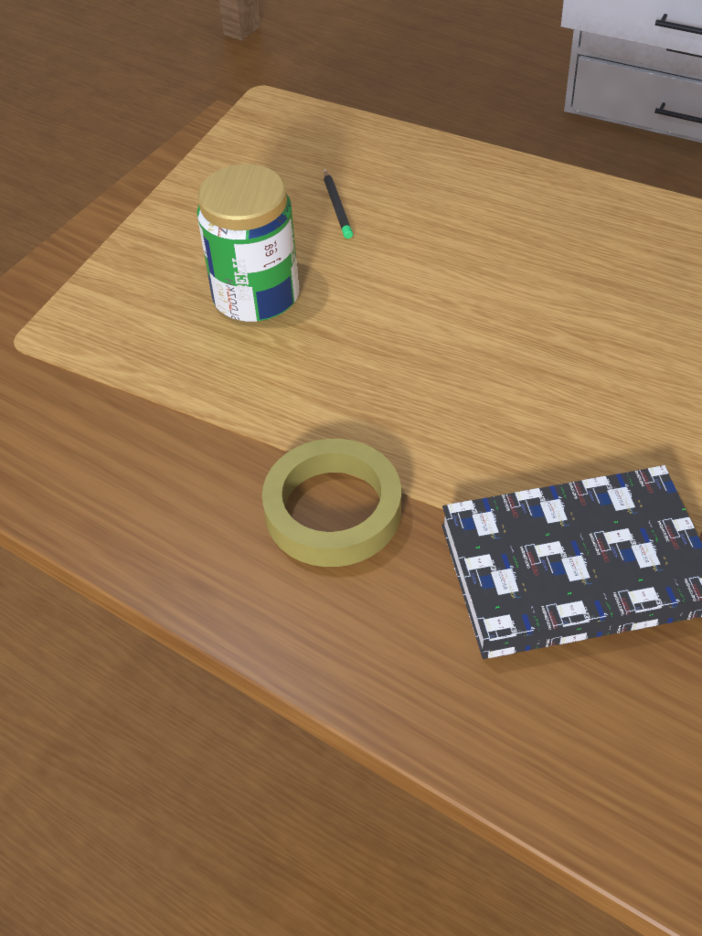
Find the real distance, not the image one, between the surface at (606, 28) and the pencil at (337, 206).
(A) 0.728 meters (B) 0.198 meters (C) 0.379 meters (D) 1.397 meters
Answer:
D
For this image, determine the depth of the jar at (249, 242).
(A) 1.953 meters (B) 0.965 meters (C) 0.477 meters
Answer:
B
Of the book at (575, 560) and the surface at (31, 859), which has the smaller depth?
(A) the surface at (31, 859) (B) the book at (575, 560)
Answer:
B
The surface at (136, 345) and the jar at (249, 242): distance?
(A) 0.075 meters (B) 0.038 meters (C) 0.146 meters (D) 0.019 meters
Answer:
C
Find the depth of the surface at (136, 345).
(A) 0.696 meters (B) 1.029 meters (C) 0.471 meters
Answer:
B
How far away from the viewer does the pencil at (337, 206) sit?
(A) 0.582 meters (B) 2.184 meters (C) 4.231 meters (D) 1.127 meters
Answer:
D
